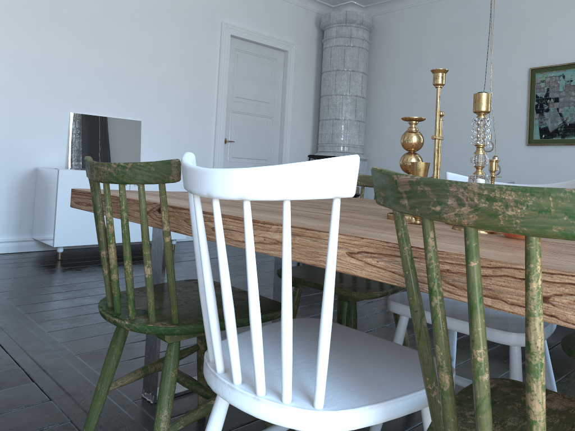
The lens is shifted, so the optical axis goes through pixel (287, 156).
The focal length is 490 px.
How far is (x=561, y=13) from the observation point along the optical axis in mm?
5003

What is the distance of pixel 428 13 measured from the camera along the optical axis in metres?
6.11

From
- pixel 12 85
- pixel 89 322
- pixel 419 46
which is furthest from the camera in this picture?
pixel 419 46

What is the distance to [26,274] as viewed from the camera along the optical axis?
11.3 feet

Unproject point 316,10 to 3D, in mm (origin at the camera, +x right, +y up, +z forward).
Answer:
(392, 1975, 6700)

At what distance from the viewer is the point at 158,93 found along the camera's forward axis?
5101 mm

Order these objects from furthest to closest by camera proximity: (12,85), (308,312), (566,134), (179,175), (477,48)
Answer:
(477,48), (566,134), (12,85), (308,312), (179,175)

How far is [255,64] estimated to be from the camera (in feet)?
19.9

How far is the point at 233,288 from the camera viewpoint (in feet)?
5.01

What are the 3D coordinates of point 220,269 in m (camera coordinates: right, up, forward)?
(-0.11, -0.19, 0.83)

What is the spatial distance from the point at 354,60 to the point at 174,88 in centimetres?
238

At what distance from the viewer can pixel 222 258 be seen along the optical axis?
0.82 metres

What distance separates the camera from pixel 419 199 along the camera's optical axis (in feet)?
1.98

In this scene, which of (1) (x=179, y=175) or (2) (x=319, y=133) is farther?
(2) (x=319, y=133)

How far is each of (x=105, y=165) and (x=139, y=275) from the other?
104 inches

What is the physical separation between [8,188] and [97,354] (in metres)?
2.65

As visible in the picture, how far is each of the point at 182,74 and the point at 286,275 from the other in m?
4.79

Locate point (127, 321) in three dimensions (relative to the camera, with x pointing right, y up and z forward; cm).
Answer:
(-37, -39, 116)

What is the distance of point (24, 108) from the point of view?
423 centimetres

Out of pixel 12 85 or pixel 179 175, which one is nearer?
pixel 179 175

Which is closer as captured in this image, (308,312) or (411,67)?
(308,312)

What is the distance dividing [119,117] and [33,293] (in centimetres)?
221

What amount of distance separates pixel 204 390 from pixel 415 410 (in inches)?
25.2
